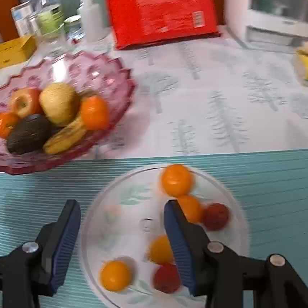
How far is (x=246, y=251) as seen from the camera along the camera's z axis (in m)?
0.231

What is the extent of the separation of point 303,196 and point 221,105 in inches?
8.26

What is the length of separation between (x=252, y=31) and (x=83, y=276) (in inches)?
24.41

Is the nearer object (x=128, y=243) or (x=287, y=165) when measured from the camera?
(x=128, y=243)

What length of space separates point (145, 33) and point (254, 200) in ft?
1.402

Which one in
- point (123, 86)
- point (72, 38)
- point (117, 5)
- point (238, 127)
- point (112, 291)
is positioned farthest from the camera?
point (72, 38)

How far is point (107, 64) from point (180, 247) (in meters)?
0.345

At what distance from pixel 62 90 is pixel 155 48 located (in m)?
0.305

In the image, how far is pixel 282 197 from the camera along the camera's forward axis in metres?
0.270

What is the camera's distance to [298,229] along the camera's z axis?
0.240 metres

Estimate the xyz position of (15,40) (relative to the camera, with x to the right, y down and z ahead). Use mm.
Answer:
(-422, -359, 518)

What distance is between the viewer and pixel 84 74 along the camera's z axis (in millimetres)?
379

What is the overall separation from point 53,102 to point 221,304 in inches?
12.40

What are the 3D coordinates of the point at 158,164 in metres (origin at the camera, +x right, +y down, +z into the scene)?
(0.006, 0.014, 0.306)

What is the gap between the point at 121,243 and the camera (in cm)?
24.1

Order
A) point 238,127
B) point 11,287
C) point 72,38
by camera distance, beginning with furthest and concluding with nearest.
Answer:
point 72,38 → point 238,127 → point 11,287

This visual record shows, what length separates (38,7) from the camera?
462 mm

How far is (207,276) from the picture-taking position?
0.069 metres

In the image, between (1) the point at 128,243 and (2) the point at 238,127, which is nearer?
(1) the point at 128,243

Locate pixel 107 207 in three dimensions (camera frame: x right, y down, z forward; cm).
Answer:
(-5.8, 6.8, 26.8)

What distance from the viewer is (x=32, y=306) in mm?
45

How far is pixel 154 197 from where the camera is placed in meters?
0.277

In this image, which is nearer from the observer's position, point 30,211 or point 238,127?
point 30,211
